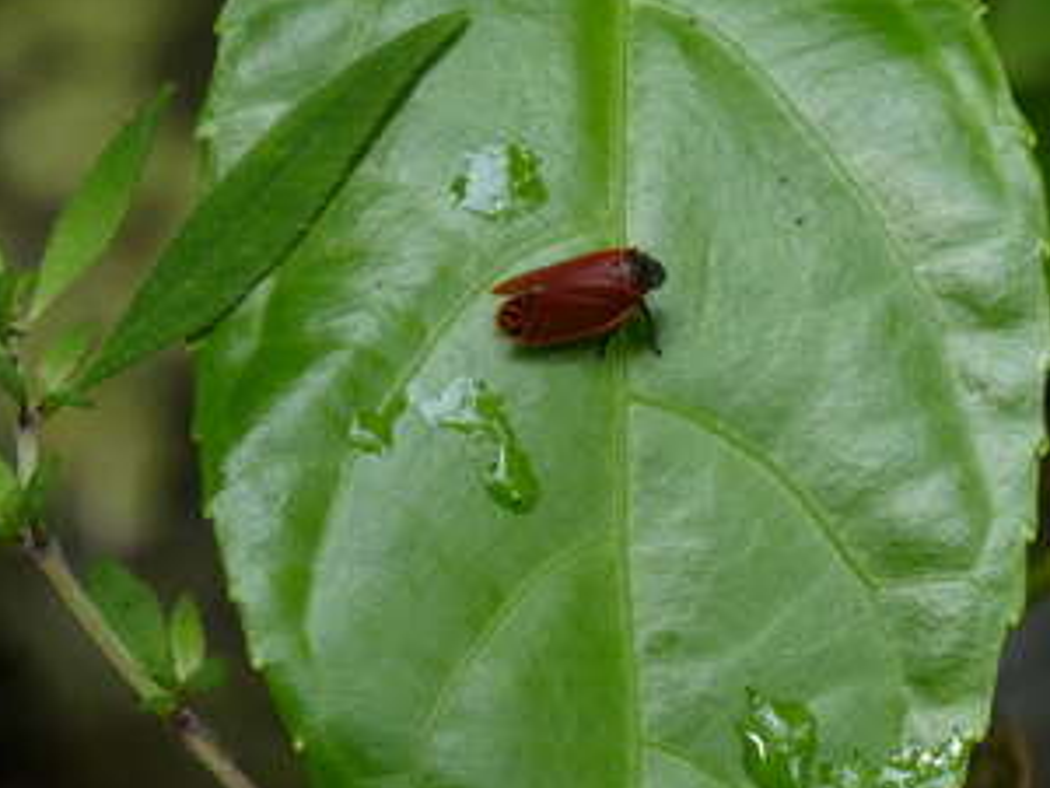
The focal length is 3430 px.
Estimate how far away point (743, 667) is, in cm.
22.7
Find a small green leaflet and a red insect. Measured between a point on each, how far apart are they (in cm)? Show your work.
Small green leaflet: pixel (271, 197), depth ≈ 23.2 cm
Red insect: pixel (579, 299), depth ≈ 22.4 cm
Offset across the image ≈ 2.2 cm
Depth offset = 23.2 - 22.4 = 0.8 cm
Straight-line distance = √(offset across the image² + depth offset²) = √(2.2² + 0.8²) = 2.3 cm
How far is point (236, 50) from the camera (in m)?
0.241
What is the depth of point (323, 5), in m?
0.243
